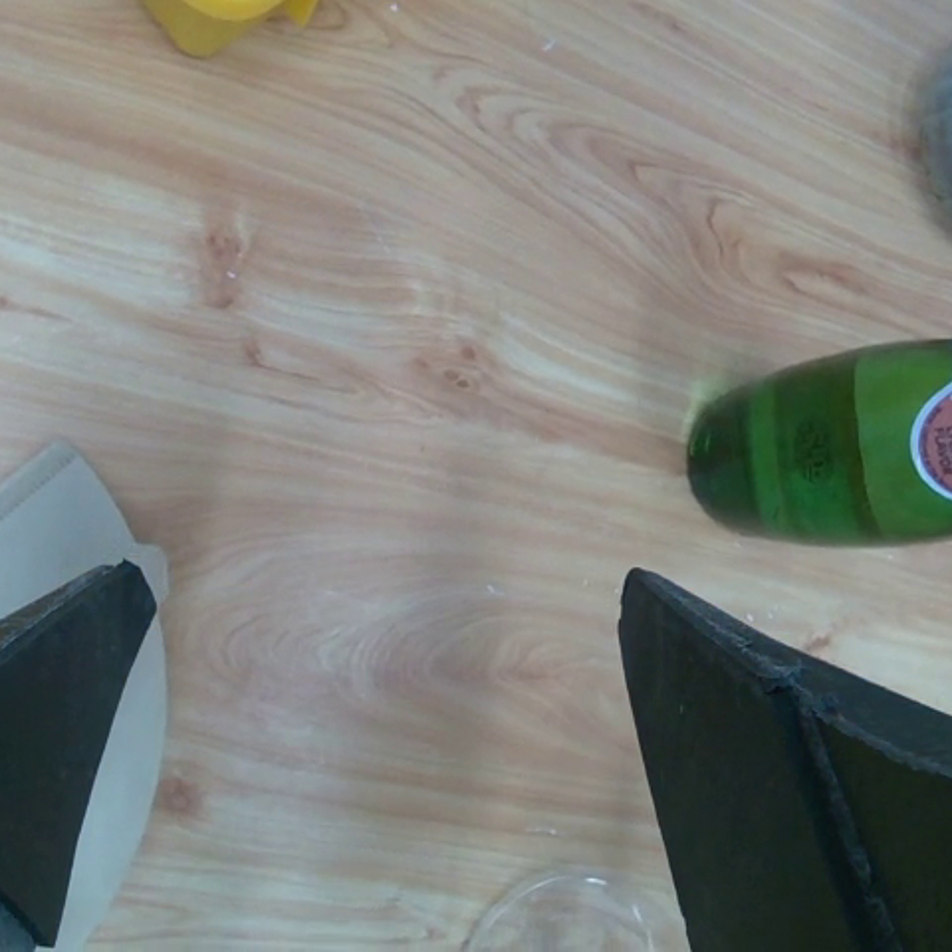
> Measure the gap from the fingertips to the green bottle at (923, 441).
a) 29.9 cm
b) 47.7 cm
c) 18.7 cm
c
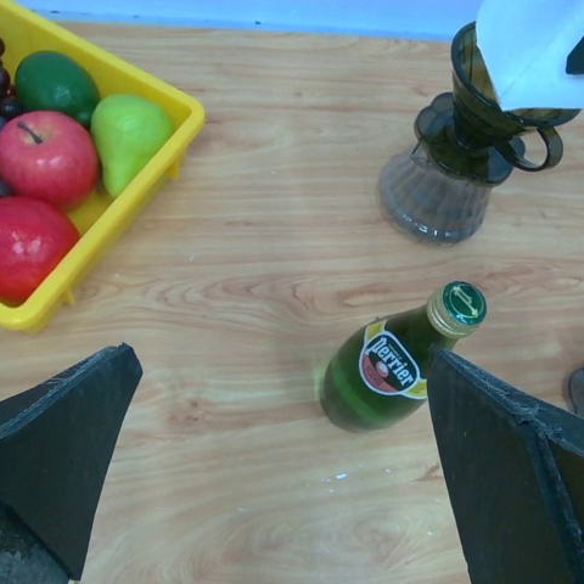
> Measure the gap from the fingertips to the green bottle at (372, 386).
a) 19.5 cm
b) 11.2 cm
a
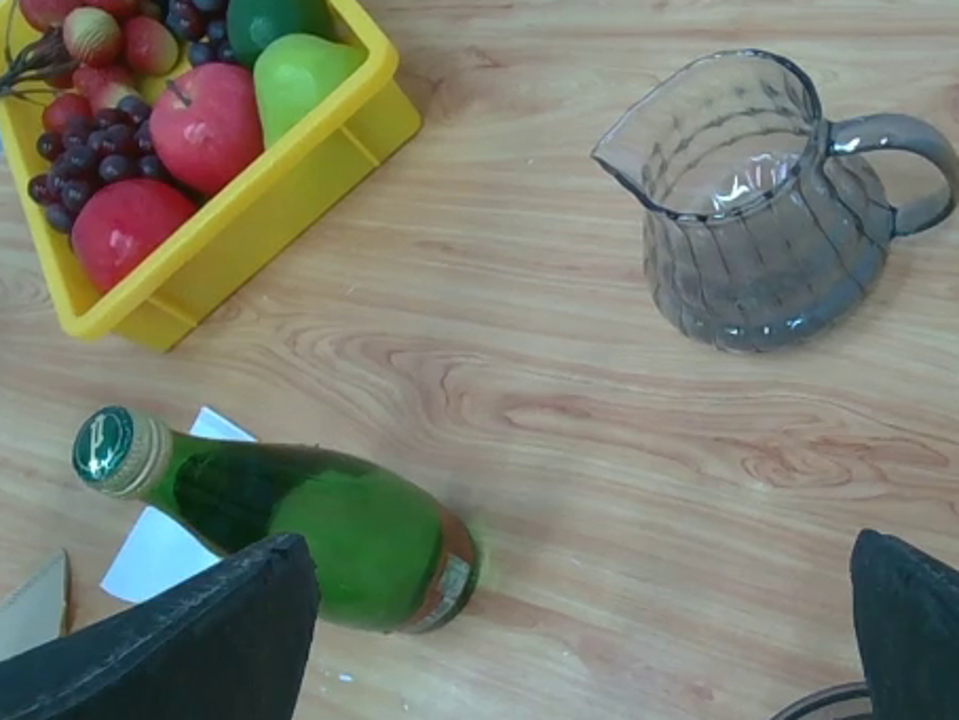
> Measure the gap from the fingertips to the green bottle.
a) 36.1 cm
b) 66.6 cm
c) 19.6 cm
c
